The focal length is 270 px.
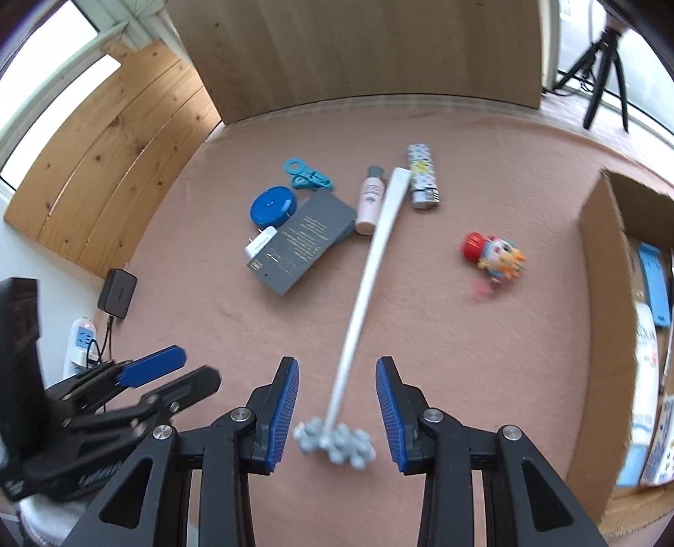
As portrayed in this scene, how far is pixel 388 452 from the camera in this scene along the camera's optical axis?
0.15 metres

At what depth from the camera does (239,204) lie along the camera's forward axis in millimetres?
301

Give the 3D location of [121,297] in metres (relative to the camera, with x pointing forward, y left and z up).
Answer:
(0.291, 0.309, -0.028)

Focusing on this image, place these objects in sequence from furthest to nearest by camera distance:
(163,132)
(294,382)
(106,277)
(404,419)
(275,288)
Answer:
1. (163,132)
2. (106,277)
3. (275,288)
4. (294,382)
5. (404,419)

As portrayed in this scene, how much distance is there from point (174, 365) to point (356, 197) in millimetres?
217

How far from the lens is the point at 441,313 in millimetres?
180

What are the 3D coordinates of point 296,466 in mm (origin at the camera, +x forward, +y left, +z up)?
(158, 30, -142)

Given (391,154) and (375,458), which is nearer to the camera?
(375,458)

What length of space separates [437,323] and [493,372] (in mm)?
54

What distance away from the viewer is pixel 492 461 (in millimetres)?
57

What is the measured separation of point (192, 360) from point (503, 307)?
0.910 ft

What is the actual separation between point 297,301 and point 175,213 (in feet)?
0.92

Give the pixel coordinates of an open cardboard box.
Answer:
(603, 272)

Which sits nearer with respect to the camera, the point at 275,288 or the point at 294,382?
the point at 294,382

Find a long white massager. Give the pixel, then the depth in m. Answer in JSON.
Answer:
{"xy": [370, 281], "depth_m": 0.201}

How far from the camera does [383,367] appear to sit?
0.10m

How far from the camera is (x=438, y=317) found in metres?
0.18

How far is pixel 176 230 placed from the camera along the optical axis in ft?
1.08

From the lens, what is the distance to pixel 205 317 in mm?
243
